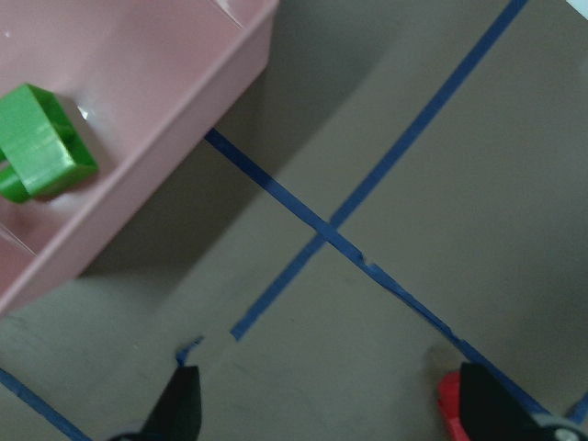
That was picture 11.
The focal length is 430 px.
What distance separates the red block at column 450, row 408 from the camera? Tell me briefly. About 293 millimetres from the camera.
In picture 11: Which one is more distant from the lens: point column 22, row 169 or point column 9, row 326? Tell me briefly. It's point column 9, row 326.
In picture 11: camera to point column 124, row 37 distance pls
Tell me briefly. That's 302 millimetres.
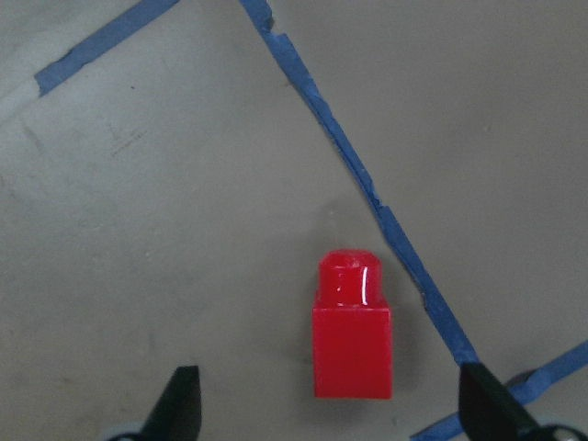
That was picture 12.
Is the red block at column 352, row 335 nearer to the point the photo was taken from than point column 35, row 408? yes
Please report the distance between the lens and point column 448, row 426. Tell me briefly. The depth is 200 millimetres.
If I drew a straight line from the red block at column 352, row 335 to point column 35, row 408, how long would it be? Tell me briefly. I get 167 millimetres.
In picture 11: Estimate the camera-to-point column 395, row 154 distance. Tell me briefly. 309 millimetres, roughly.
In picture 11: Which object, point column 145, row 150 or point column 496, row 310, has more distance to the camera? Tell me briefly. point column 496, row 310
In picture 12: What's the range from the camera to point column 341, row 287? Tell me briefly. 171 millimetres, roughly.
